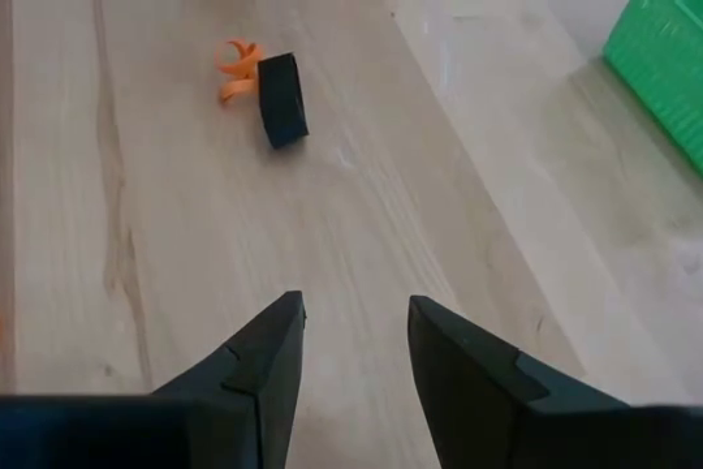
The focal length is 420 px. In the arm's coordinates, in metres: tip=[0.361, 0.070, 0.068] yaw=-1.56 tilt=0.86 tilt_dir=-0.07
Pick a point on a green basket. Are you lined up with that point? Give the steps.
Green basket: at (669, 50)
Spot straight below the gripper: (328, 369)
Gap right in the picture ≈ 0.217 m
Gap up in the picture ≈ 0.198 m
Picture right, in the arm's axes = (cos(yaw), sin(yaw)) = (cos(-1.56), sin(-1.56)) = (0.011, -1.000)
Picture up, in the arm's axes = (-sin(yaw), cos(yaw)) = (1.000, 0.011)
Move = gap right · picture right + gap up · picture up = 0.217 · (0.011, -1.000) + 0.198 · (1.000, 0.011) = (0.200, -0.215) m
Goal = tip + move = (0.361, 0.070) + (0.200, -0.215) = (0.561, -0.145) m
Distance to move = √(0.200² + (-0.215)²) = 0.294 m
Lined up (within 0.02 m)? 0.294 ≥ 0.02, so no
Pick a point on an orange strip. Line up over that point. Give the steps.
Orange strip: at (241, 69)
Spot straight below the gripper: (328, 369)
Gap right in the picture ≈ -0.049 m
Gap up in the picture ≈ 0.157 m
Picture right, in the arm's axes = (cos(yaw), sin(yaw)) = (cos(-1.56), sin(-1.56)) = (0.011, -1.000)
Picture up, in the arm's axes = (-sin(yaw), cos(yaw)) = (1.000, 0.011)
Move = gap right · picture right + gap up · picture up = -0.049 · (0.011, -1.000) + 0.157 · (1.000, 0.011) = (0.156, 0.051) m
Goal = tip + move = (0.361, 0.070) + (0.156, 0.051) = (0.517, 0.121) m
Distance to move = √(0.156² + 0.051²) = 0.164 m
Lined up before the move (within 0.02 m)? 0.164 ≥ 0.02, so no
